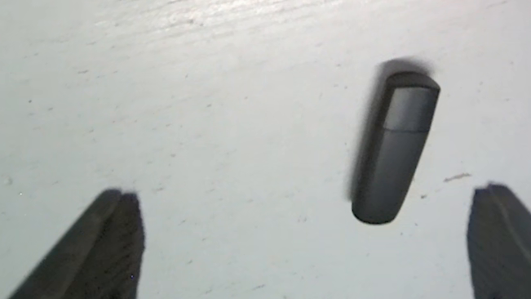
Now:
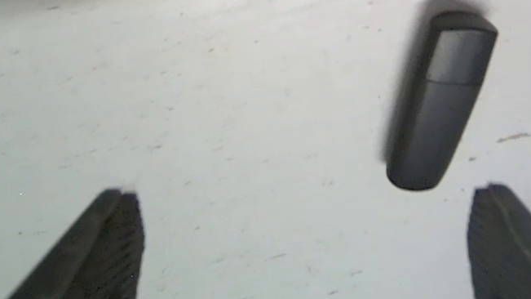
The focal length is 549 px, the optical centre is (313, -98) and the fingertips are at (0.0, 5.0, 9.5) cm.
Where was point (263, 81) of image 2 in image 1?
[251, 131]
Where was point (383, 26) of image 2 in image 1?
[349, 84]
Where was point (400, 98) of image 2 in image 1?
[363, 145]
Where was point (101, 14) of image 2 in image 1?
[121, 76]
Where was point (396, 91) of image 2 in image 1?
[359, 138]
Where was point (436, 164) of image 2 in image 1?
[393, 201]
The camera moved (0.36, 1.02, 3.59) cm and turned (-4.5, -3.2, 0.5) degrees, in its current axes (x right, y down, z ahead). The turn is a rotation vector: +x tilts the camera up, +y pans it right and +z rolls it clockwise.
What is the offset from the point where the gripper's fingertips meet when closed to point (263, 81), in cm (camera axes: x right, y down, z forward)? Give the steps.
In image 1: (251, 131)
Lens distortion: small
Without the rotation = (251, 131) rotated by (4.5, 3.2, -0.5) degrees = (285, 81)
Disparity in x = 285 − 263 = 22 px
Pixels from centre = 285 − 313 = -28 px
Depth = (focal length × move right − pixels from centre × move ahead) ÷ disparity = (549 × 0.36 − (-28) × 3.59) ÷ 22 = (197.64 − (-100.52)) ÷ 22 = 298.16 ÷ 22 = 13.6 cm
Right of the camera ≈ -1.2 cm
Down from the camera ≈ 4.1 cm
Offset = (right, down, depth) − fingertips = (-1.2, 4.1, 13.6) − (0.0, 5.0, 9.5) = (-1.2, -0.9, 4.1) cm
If I closed now, would that point be between the fingertips? no
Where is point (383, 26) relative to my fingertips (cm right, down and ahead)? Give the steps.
In image 1: (349, 84)
Lens distortion: small, but non-square pixels can throw off triangulation
Estimated depth ≈ 14.1 cm
Right of the camera ≈ 1.8 cm
Down from the camera ≈ 3.0 cm
Offset = (right, down, depth) − fingertips = (1.8, 3.0, 14.1) − (0.0, 5.0, 9.5) = (1.8, -2.0, 4.6) cm
If I closed now, would that point be between the fingertips? no
